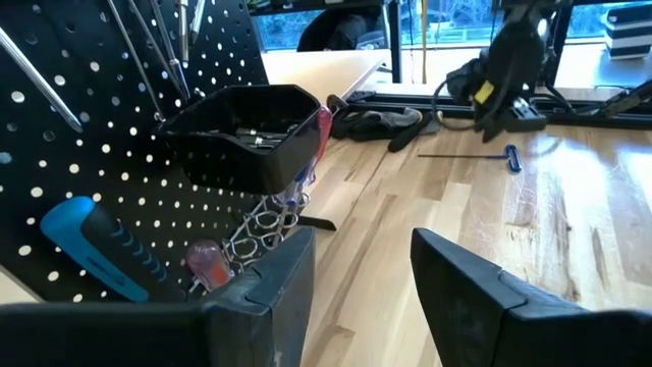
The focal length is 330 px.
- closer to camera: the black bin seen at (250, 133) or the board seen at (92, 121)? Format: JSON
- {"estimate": "board"}
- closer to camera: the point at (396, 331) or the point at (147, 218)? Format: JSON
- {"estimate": "point at (147, 218)"}
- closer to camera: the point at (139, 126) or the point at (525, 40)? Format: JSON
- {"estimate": "point at (139, 126)"}
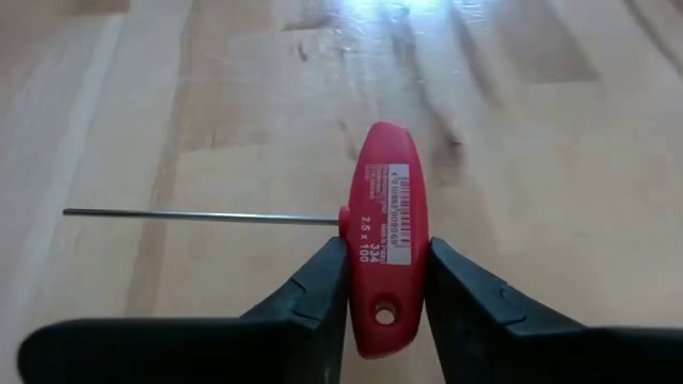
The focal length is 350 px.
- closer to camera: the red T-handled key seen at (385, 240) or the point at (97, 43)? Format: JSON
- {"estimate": "red T-handled key seen at (385, 240)"}
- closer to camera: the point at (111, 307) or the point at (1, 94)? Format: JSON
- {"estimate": "point at (111, 307)"}
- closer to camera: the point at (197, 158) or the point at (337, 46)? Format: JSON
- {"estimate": "point at (197, 158)"}
